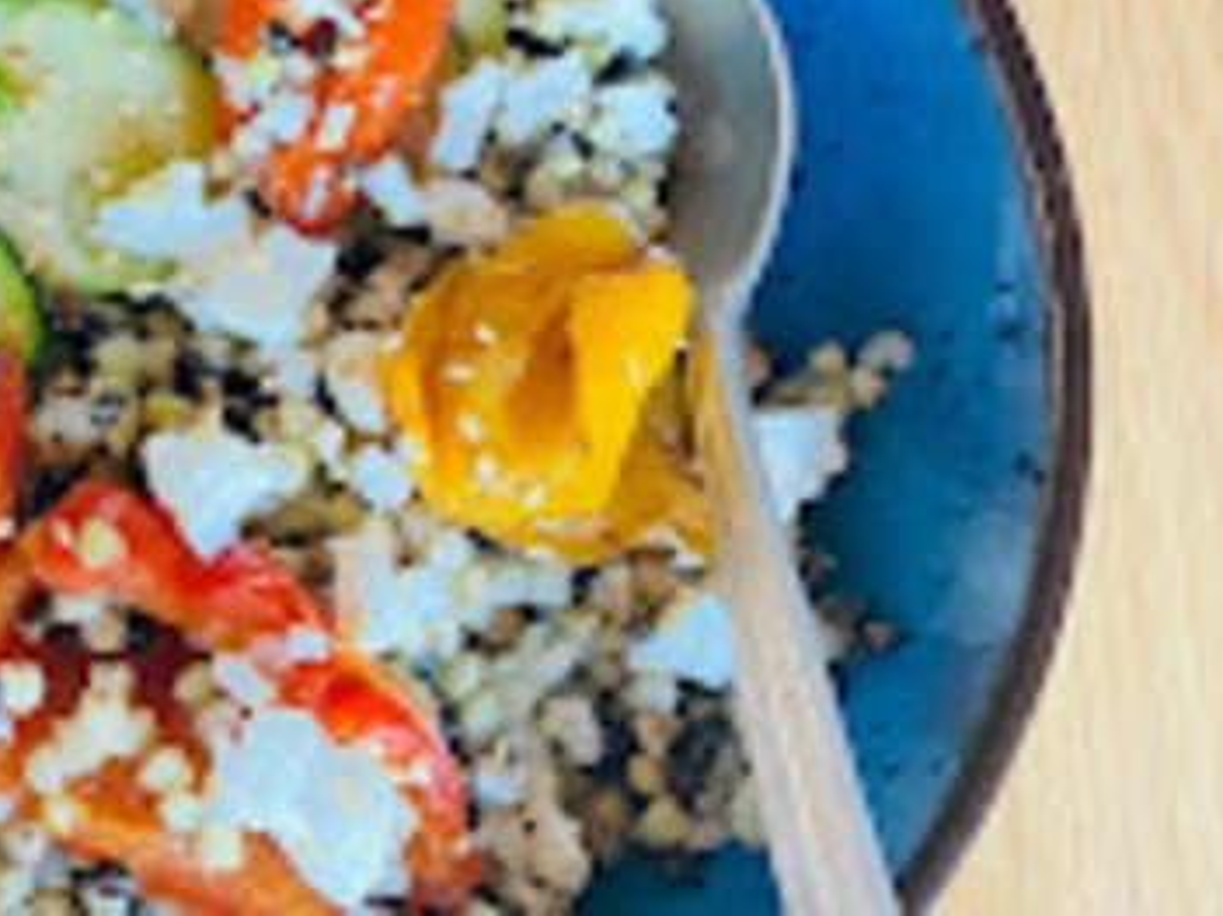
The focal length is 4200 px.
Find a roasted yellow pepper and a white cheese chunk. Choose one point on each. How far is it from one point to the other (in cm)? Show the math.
Roasted yellow pepper: at (552, 388), depth ≈ 41.9 cm
White cheese chunk: at (221, 255), depth ≈ 43.4 cm
Difference in the image plane ≈ 3.5 cm
Depth difference = 43.4 - 41.9 = 1.5 cm
Straight-line distance = √(difference in the image plane² + depth difference²) = √(3.5² + 1.5²) = 3.8 cm
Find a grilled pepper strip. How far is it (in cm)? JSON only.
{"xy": [165, 656], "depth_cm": 41.5}
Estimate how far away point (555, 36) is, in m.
0.45
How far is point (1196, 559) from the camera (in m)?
0.46
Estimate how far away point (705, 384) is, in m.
0.42
